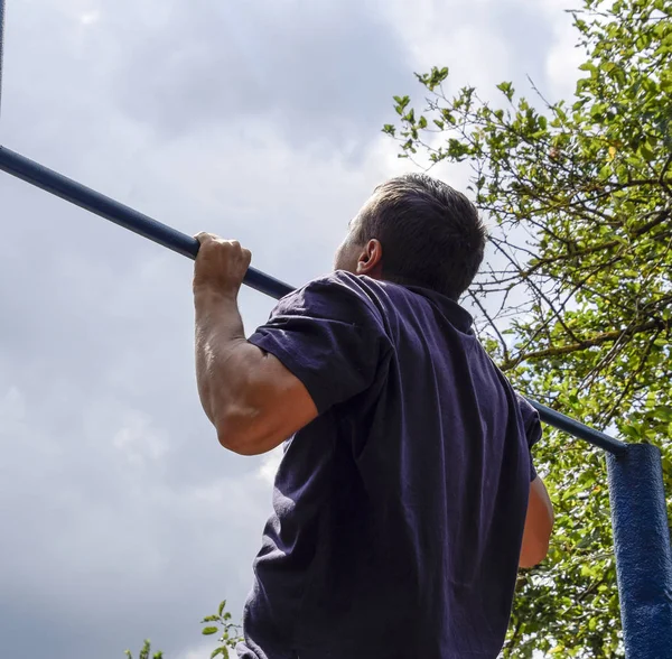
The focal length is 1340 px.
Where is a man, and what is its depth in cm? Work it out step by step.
Position in the image: (375, 441)
Edge pixels: (362, 209), (406, 656)
Apparent size = √((406 − 362)² + (656 − 209)²) = 449 px
Actual size ≈ 70.0 cm
Depth = focal length × actual size ÷ apparent size = 1340 × 70.0 ÷ 449 = 208.9 cm
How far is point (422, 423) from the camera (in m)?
2.13
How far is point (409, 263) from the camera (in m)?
2.46
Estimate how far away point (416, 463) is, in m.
2.09
